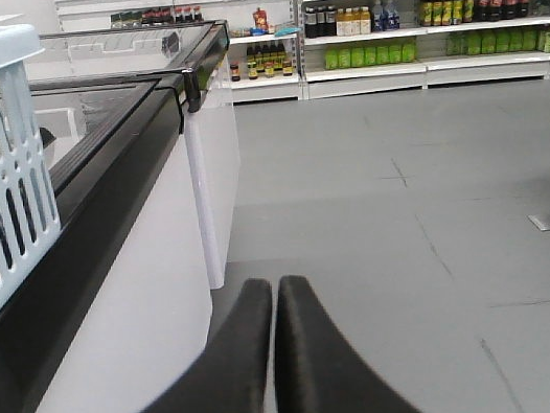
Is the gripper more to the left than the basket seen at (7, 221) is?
nope
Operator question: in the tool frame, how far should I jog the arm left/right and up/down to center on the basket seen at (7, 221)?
left 0.163 metres, then down 0.068 metres
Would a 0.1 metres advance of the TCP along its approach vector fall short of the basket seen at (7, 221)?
yep
